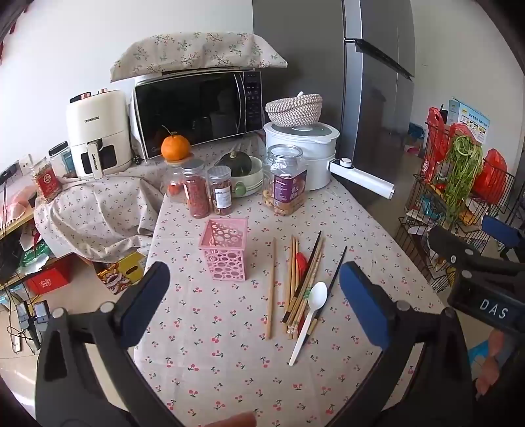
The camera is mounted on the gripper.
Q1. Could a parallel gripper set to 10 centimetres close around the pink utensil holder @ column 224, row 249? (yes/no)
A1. Yes

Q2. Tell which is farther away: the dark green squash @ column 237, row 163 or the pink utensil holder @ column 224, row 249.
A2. dark green squash

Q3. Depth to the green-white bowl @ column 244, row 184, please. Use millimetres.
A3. 552

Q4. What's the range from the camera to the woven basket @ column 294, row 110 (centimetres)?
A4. 51.0

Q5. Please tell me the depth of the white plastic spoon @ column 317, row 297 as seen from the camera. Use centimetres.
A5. 31.6

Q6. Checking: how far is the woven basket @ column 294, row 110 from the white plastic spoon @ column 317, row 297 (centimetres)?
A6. 46.8

